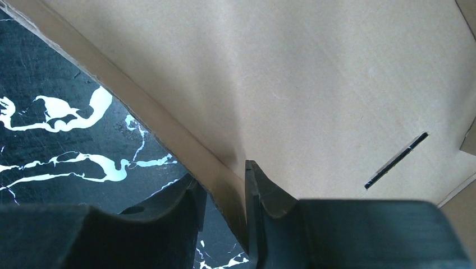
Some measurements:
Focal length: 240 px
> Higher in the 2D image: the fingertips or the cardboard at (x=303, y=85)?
the cardboard at (x=303, y=85)
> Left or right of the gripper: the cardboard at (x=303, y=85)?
right
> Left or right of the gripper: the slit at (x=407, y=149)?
right
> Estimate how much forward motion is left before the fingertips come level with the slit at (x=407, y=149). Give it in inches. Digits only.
1.0
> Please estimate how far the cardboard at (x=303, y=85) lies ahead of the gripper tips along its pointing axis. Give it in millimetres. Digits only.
44
